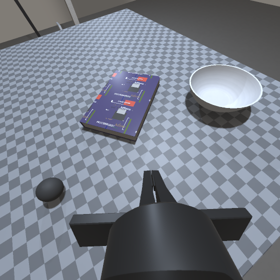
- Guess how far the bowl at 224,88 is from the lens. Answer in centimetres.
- Looks like 31.3 centimetres.
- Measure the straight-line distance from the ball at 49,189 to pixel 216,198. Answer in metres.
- About 0.275 metres.
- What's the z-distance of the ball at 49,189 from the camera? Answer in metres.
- 0.196 metres.
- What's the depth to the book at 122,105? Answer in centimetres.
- Approximately 29.3 centimetres.
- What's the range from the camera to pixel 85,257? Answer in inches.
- It's roughly 7.1 inches from the lens.
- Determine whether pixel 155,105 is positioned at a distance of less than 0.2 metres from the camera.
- Nope.
